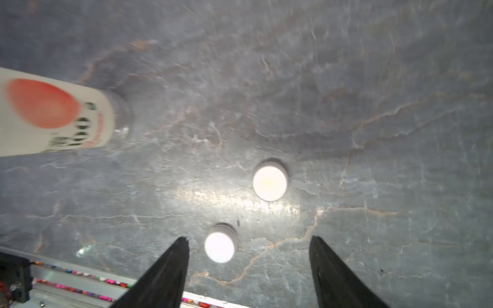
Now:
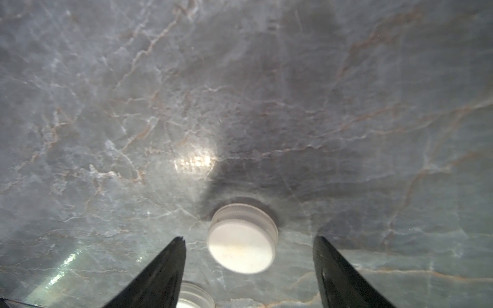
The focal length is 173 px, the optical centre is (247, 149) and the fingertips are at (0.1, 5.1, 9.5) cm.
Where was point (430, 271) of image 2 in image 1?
[365, 208]
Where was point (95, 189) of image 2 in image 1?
[191, 149]
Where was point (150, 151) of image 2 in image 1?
[232, 129]
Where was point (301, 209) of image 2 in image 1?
[302, 165]
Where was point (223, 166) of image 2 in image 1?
[267, 140]
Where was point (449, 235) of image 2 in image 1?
[369, 183]
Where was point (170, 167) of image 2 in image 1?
[240, 139]
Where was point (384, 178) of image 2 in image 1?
[338, 150]
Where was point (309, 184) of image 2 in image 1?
[306, 151]
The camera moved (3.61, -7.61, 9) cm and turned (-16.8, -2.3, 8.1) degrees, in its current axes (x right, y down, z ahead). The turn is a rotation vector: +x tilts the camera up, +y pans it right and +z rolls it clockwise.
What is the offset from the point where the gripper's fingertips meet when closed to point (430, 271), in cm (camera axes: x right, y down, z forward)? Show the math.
Same point in image 1: (365, 208)
Lens distortion: small
With the camera's turn undone = (365, 208) rotated by (16.8, 2.3, -8.1) degrees = (374, 139)
Shift in y = 139 − 271 = -132 px
Pixels from centre = 139 − 149 = -10 px
Depth = (focal length × move down − pixels from centre × move ahead) ÷ shift = (173 × (-7.61) − (-10) × 9) ÷ (-132) = (-1316.53 − (-90)) ÷ (-132) = -1226.53 ÷ (-132) = 9.3 cm
Right of the camera ≈ 9.9 cm
Down from the camera ≈ 6.1 cm
From the fingertips = (right, down, depth) − fingertips = (9.9, 6.1, 9.3) − (0.1, 5.1, 9.5) = (9.8, 1.0, -0.2) cm
Is that point where the fingertips would close? no
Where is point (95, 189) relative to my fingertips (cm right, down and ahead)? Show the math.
Same point in image 1: (191, 149)
Lens distortion: small
With the camera's turn undone = (191, 149) rotated by (16.8, 2.3, -8.1) degrees = (194, 105)
Shift in x = 194 − 95 = 99 px
Pixels from centre = 194 − 247 = -53 px
Depth = (focal length × move right − pixels from centre × move ahead) ÷ shift = (173 × 3.61 − (-53) × 9) ÷ 99 = (624.53 − (-477)) ÷ 99 = 1101.53 ÷ 99 = 11.1 cm
Right of the camera ≈ -9.8 cm
Down from the camera ≈ 2.4 cm
From the fingertips = (right, down, depth) − fingertips = (-9.8, 2.4, 11.1) − (0.1, 5.1, 9.5) = (-9.9, -2.7, 1.6) cm
Is that point where the fingertips would close? no
